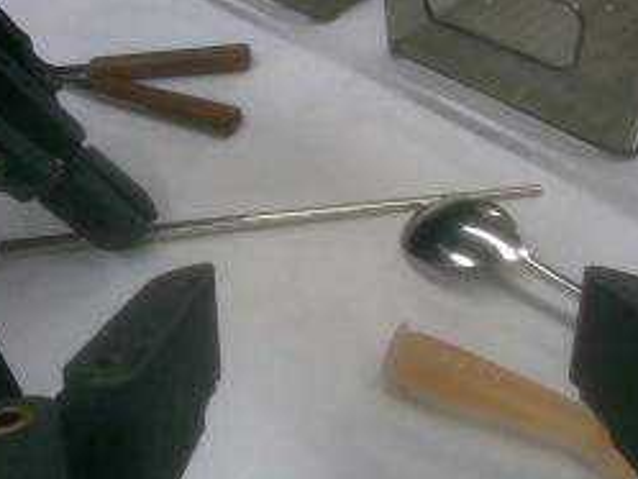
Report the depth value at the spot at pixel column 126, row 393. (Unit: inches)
2.6
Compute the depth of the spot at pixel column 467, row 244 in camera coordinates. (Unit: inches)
8.5
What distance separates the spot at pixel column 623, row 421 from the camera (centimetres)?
8.3
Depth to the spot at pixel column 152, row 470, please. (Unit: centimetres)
7.0
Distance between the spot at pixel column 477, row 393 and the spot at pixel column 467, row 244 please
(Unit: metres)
0.066
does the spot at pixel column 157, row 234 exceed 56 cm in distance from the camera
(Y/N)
N
